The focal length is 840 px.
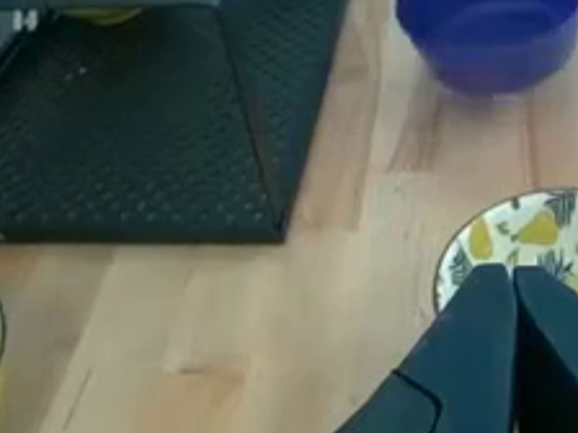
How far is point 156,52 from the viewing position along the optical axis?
2.077 ft

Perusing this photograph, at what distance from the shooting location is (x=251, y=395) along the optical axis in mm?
407

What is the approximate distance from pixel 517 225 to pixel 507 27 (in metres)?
0.22

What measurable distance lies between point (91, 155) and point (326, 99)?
15.3 cm

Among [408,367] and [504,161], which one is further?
[504,161]

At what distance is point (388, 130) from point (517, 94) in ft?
0.29

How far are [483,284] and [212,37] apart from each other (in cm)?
56.3

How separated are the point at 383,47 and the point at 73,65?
0.23 m

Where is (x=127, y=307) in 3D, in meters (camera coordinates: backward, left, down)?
(-0.462, 0.081, 0.047)

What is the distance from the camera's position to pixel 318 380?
0.41 m

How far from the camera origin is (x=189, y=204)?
50.6cm

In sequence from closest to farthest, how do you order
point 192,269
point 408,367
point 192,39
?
1. point 408,367
2. point 192,269
3. point 192,39

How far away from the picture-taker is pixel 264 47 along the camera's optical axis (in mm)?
615

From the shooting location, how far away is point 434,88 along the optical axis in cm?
55.1

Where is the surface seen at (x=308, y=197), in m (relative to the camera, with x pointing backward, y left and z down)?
(-0.498, -0.013, -0.012)

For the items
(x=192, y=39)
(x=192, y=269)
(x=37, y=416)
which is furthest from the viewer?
(x=192, y=39)

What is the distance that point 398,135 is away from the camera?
1.720 ft

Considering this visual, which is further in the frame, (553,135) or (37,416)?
(553,135)

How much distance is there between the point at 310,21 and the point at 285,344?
0.968 feet

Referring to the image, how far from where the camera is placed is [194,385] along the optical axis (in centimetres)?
41.7

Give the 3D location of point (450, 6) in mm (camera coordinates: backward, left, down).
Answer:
(-574, -113, -148)

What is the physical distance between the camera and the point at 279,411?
0.40m
